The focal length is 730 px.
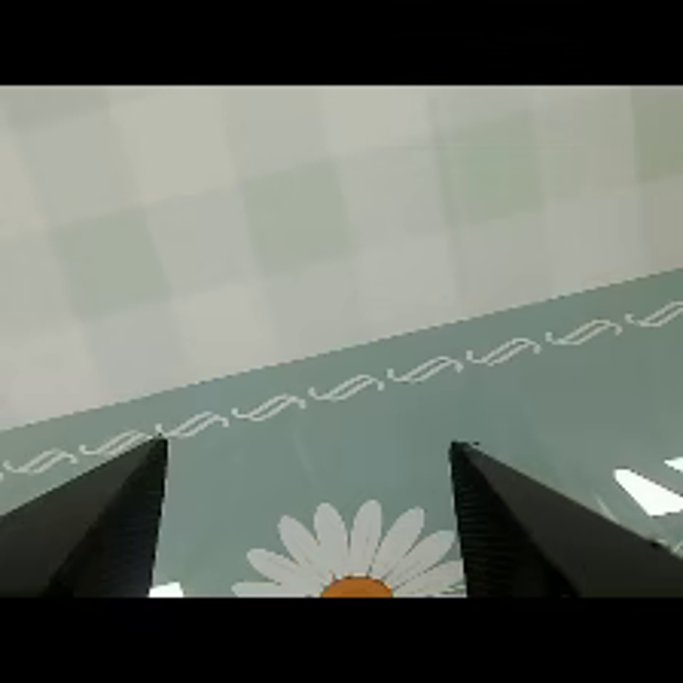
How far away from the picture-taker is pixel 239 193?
0.951 ft

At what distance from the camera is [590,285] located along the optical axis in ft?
1.007

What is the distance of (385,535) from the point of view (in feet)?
1.124

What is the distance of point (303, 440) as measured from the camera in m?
0.326

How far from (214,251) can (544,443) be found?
0.169 meters

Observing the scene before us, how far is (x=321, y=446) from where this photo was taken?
12.87 inches

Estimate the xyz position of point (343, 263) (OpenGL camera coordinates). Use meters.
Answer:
(0.010, 0.037, -0.301)

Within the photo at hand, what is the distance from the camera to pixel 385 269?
302 mm

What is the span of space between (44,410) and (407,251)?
0.169m

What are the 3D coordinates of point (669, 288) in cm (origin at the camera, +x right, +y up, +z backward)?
(14.8, 2.8, -30.9)

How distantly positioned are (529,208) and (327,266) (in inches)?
3.32

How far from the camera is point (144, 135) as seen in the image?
0.923ft

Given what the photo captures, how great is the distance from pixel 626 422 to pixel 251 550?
181mm

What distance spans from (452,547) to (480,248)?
142 millimetres

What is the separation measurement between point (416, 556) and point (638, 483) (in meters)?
0.108

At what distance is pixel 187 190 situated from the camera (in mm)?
289

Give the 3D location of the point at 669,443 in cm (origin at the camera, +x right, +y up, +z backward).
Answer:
(15.9, -4.1, -33.3)

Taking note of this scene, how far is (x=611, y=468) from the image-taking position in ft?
1.101
